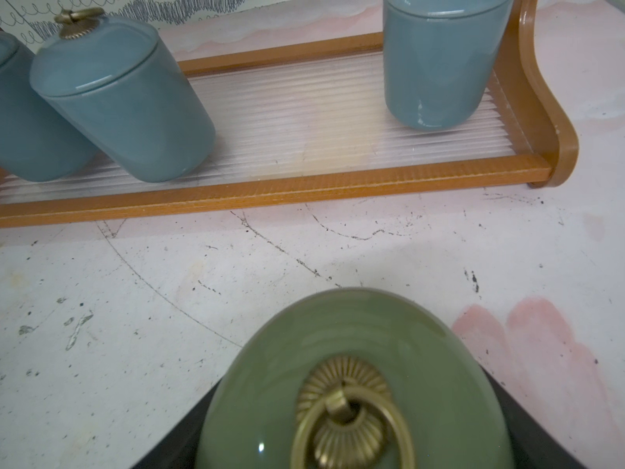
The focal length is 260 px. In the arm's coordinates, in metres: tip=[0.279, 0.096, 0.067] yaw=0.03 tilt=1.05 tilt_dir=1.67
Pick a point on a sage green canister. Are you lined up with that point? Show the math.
Sage green canister: pixel (441, 36)
Where the gripper would land if lowered vertically: (352, 379)
Gap right in the image: about 0.053 m
Gap up in the image: about 0.152 m
Image right, in the arm's axes = (cos(yaw), sin(yaw)) = (cos(0.03), sin(0.03)) = (1.000, 0.030)
Image up, in the arm's axes = (-sin(yaw), cos(yaw)) = (-0.030, 1.000)
Move = gap right * image right + gap up * image up = 0.053 * (1.000, 0.030) + 0.152 * (-0.030, 1.000) = (0.048, 0.154) m
Goal = tip + move = (0.279, 0.096) + (0.048, 0.154) = (0.327, 0.250) m
Length of the move = sqrt(0.048^2 + 0.154^2) = 0.161 m
Lined up (within 0.02 m)? 0.161 >= 0.02, so no
